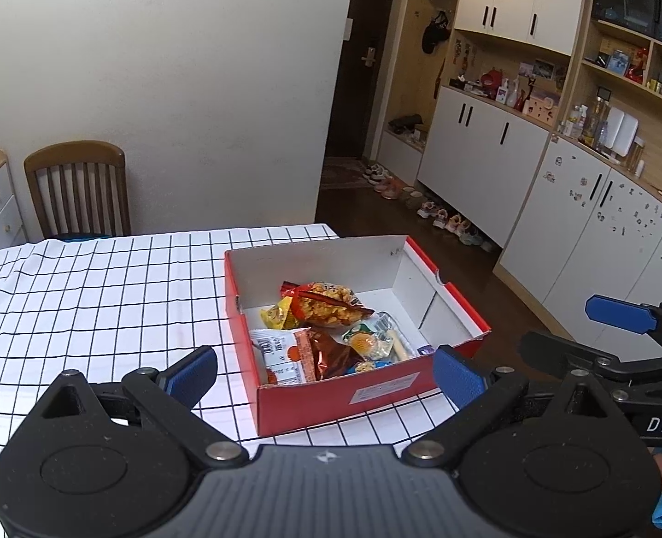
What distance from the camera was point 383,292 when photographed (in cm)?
57.8

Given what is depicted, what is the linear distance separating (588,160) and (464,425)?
6.210ft

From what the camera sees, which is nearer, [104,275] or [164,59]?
[104,275]

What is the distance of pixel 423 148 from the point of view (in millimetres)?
2560

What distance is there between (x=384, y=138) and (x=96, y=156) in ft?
8.378

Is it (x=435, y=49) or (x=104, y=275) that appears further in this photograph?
(x=435, y=49)

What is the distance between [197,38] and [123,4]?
306 millimetres

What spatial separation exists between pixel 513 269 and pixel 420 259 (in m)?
1.722

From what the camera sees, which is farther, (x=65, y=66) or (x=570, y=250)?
(x=570, y=250)

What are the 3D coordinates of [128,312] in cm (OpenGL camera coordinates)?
(-29.9, -6.5, -44.6)

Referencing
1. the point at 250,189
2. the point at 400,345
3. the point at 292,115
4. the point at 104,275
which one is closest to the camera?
the point at 400,345

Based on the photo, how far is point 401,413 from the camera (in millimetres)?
397

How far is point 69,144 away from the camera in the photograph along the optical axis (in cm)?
86.8

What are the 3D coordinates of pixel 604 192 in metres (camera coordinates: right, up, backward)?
(1.353, 0.376, -1.276)

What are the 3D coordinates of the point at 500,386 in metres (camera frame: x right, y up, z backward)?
(0.048, -0.033, -0.085)

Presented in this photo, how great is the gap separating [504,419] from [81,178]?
1.358m

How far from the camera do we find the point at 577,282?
1495 mm

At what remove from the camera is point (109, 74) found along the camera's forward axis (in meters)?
0.836

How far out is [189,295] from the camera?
1.638ft

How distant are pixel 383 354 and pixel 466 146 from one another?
2.096 metres

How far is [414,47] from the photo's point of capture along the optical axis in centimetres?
252.6

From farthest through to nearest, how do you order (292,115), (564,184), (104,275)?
(564,184)
(292,115)
(104,275)

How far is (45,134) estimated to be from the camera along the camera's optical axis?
32.88 inches
